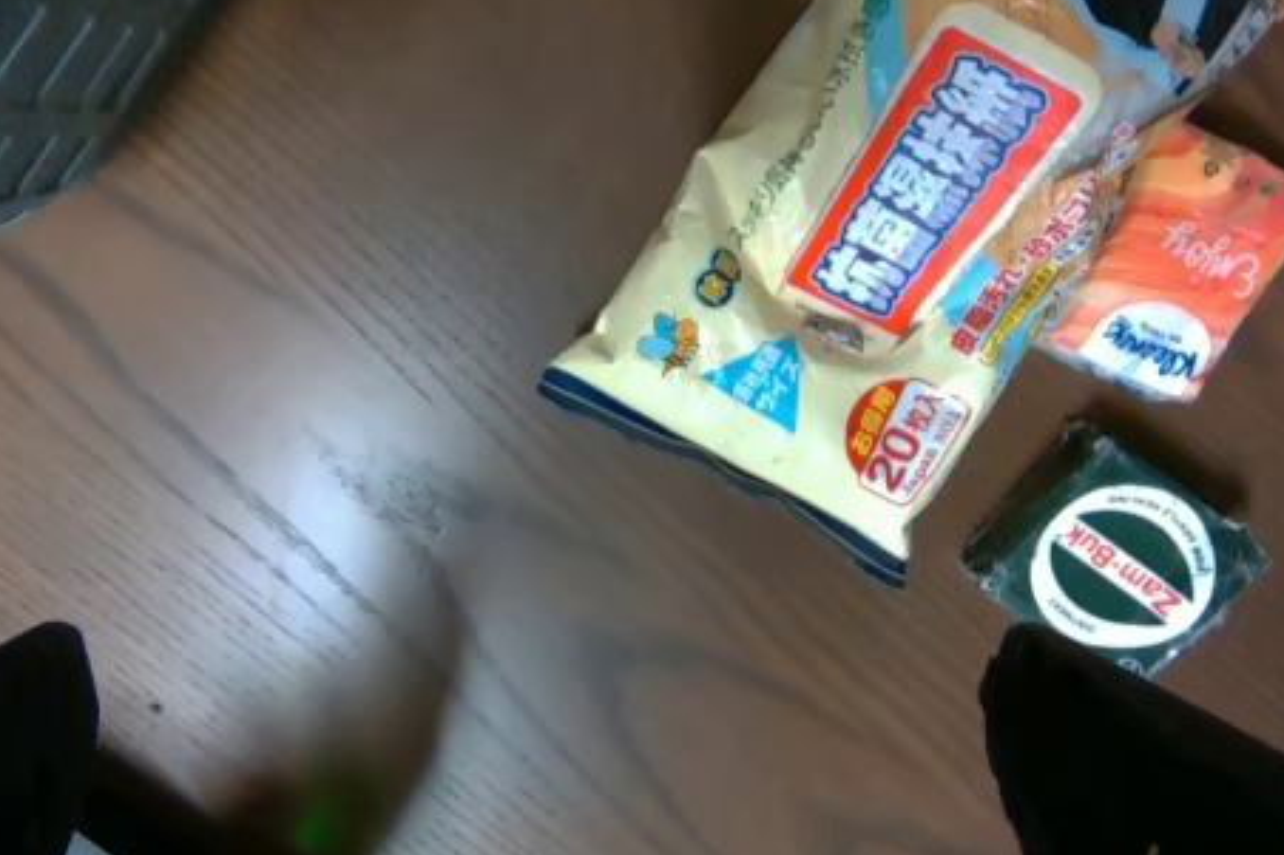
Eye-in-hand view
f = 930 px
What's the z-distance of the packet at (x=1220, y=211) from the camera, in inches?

That's 10.4 inches.

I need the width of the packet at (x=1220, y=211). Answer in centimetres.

About 4.7 centimetres.

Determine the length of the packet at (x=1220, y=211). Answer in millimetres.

Roughly 76 millimetres at its longest.

